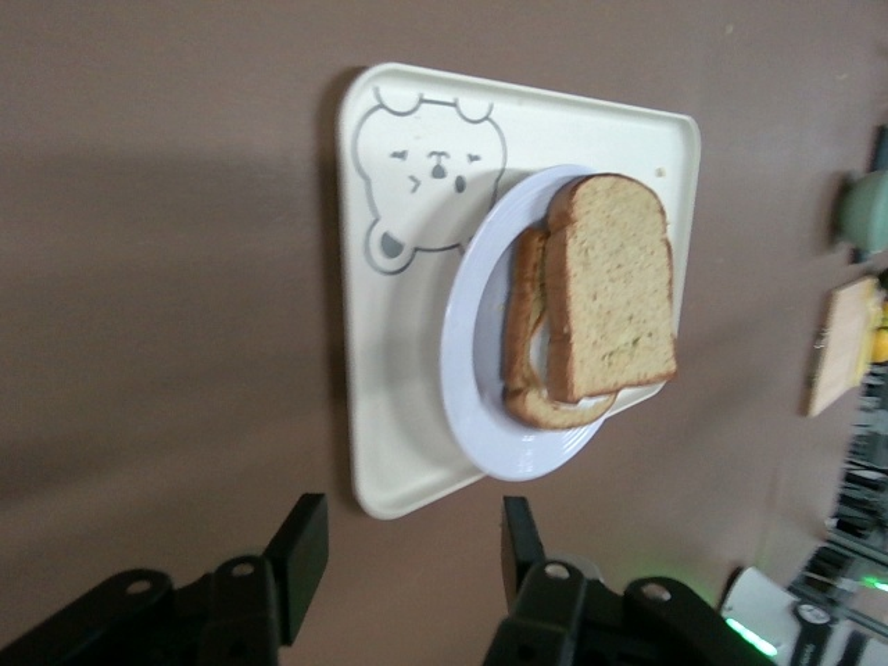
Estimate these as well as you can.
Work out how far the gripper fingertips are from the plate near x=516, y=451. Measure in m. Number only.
0.228
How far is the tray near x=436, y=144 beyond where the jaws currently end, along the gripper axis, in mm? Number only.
166
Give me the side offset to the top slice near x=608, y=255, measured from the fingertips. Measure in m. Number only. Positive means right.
+0.113
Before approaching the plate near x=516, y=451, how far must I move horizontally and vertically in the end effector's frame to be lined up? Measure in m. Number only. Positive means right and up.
[+0.059, -0.037]
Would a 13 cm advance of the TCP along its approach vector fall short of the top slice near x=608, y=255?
Yep.
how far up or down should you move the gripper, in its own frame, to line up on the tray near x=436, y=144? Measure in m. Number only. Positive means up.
+0.162
